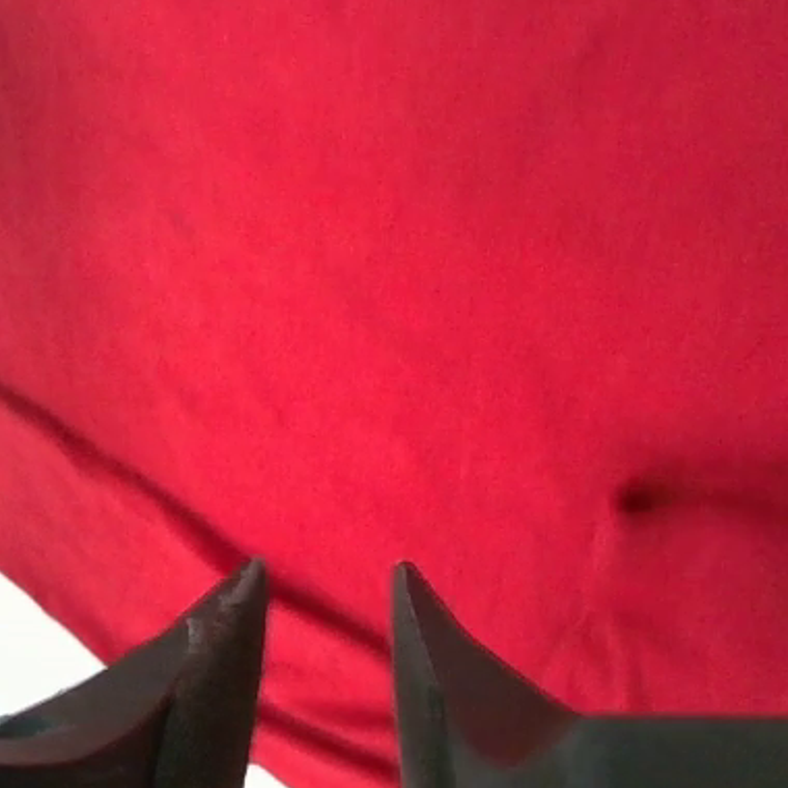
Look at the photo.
Q: Is the red cloth at pixel [507, 293] on the left or right of the gripper as seen in the photo? Answer in JSON.
A: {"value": "right"}
Q: In the direction the gripper is pointing, how far off is the red cloth at pixel [507, 293] in cm? A rough figure will do. Answer in JSON.
A: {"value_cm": 11}
